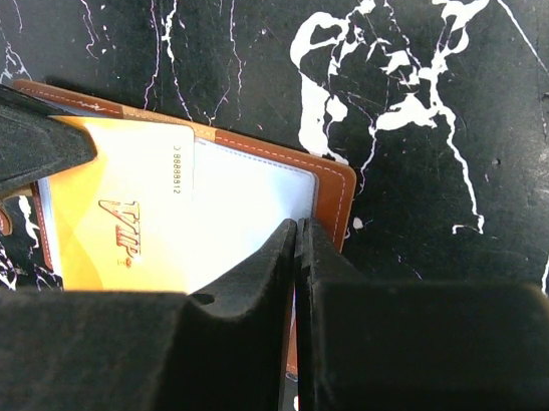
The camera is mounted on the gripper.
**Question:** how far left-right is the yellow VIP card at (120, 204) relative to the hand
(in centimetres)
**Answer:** 7.4 cm left

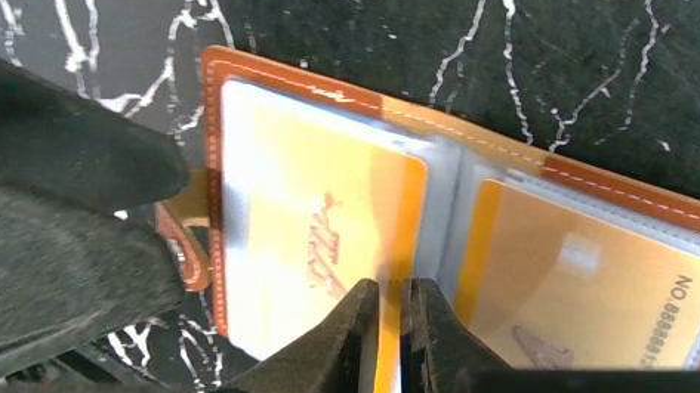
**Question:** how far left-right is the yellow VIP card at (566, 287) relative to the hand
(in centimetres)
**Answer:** 4.1 cm right

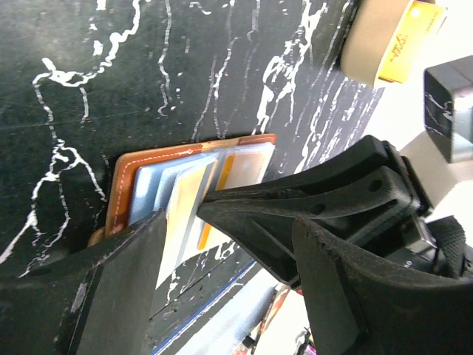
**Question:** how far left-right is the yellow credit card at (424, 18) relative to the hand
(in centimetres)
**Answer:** 22.6 cm right

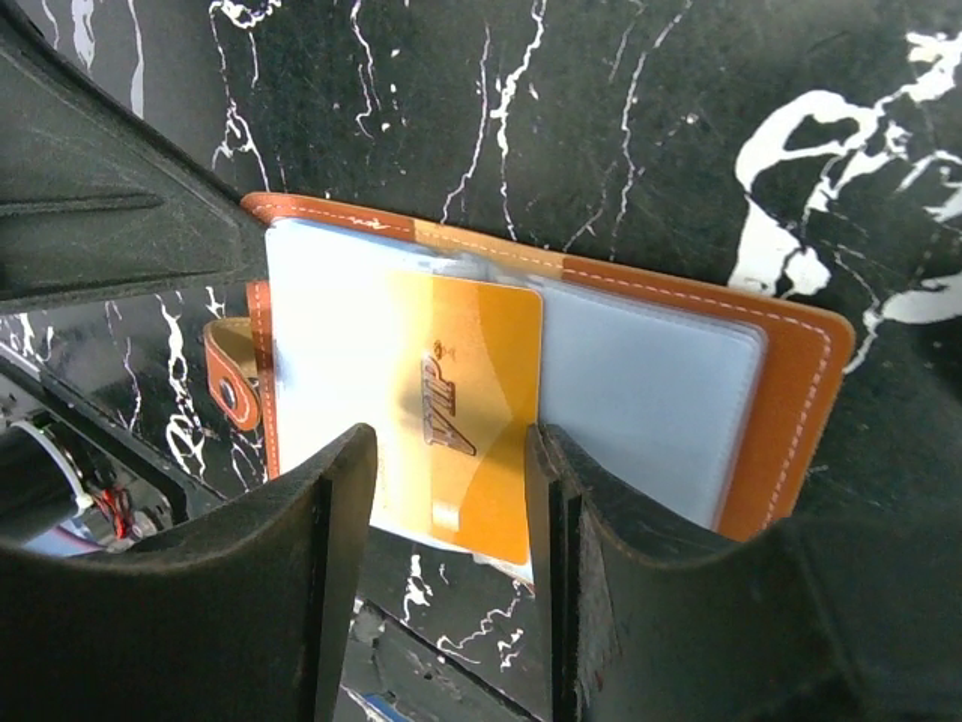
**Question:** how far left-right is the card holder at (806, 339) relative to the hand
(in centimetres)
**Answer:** 7.0 cm right

